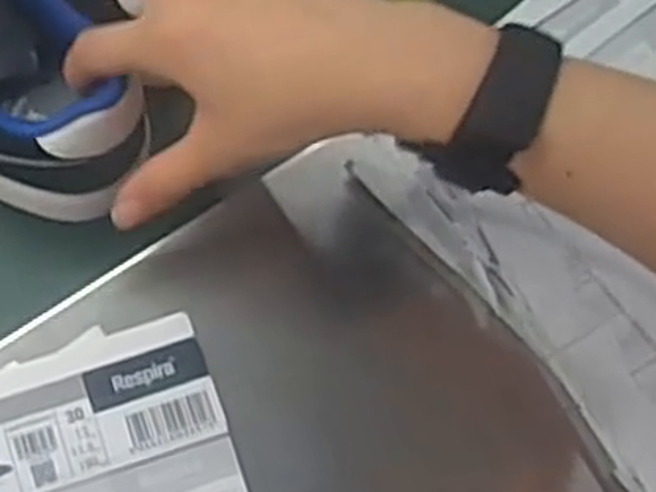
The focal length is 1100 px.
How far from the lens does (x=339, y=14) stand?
40.9 cm

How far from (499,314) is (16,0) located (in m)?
0.258

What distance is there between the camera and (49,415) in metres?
0.454

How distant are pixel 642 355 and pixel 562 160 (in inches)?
5.99

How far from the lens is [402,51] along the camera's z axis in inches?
15.72

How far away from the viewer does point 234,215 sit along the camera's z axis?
50.1 centimetres

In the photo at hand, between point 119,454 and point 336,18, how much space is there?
0.200 meters

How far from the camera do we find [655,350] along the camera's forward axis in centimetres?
51.0

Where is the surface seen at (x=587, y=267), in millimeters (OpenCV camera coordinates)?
(112, 9, 514)

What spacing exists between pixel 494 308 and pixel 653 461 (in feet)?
0.298

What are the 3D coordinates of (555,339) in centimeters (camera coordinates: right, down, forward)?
(9.7, 4.1, 50.4)

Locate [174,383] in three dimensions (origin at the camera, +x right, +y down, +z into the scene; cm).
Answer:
(-6.6, 5.9, 46.5)

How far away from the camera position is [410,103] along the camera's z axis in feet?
1.304

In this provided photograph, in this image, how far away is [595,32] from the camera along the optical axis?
548 mm

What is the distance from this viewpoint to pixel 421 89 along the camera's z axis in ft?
1.295

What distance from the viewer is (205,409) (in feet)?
1.522
